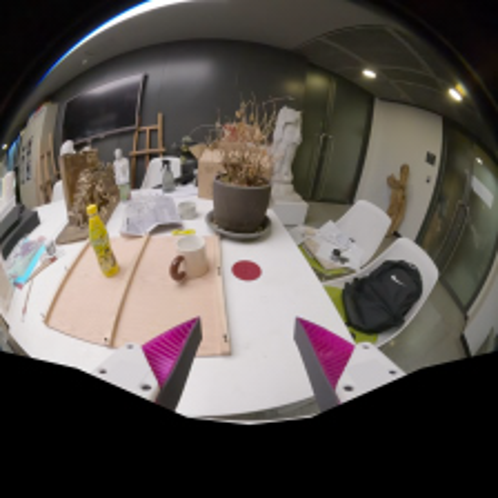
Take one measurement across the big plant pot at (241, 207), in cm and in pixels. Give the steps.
Real size ~ 19.9 cm
Edges: (213, 202), (266, 210)
Size in pixels = sqrt((266 - 213)**2 + (210 - 202)**2) = 54 px
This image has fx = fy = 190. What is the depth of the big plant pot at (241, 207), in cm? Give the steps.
Depth = focal length * real size / size in pixels = 190 * 19.9 / 54 = 70.0 cm
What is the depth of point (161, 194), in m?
1.051
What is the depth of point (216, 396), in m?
0.284
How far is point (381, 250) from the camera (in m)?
2.438
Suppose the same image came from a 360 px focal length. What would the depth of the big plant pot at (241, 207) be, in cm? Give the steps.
Depth = focal length * real size / size in pixels = 360 * 19.9 / 54 = 132.7 cm
